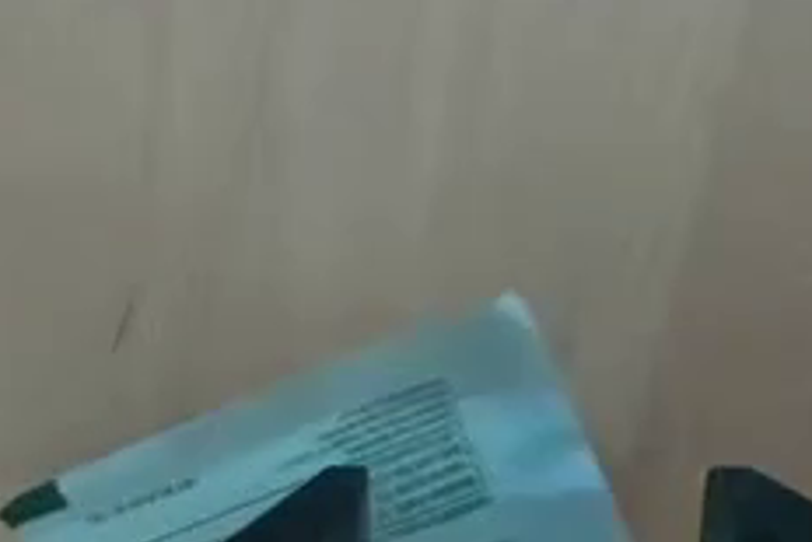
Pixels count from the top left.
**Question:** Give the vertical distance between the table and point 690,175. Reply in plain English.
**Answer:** Relative to the table, the height of point 690,175 is 0.0 cm.

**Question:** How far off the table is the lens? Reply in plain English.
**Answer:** The camera is 12.0 cm above the table.

